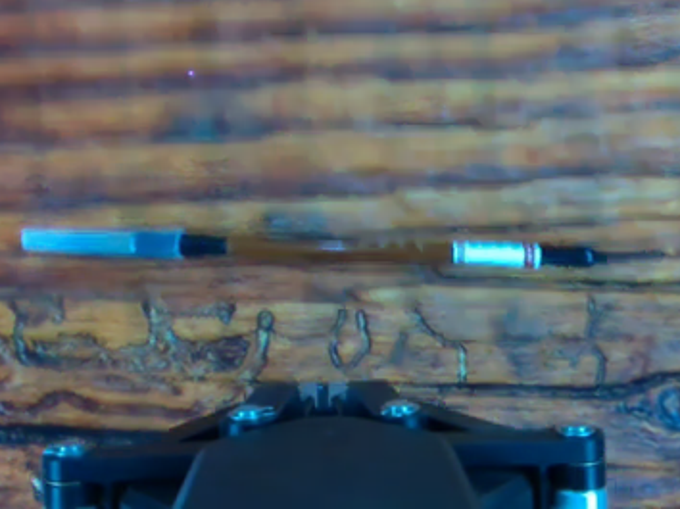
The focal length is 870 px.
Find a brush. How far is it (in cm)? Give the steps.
Location: (60, 241)
Edges: (21, 239), (607, 257)
Size in pixels = √((607 − 21)² + (257 − 239)²) = 586 px
True size ≈ 25.5 cm
Distance from the camera = focal length × true size ÷ size in pixels = 870 × 25.5 ÷ 586 = 37.9 cm
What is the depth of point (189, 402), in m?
0.379
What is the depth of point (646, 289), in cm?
36.5
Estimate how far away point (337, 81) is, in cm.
37.8
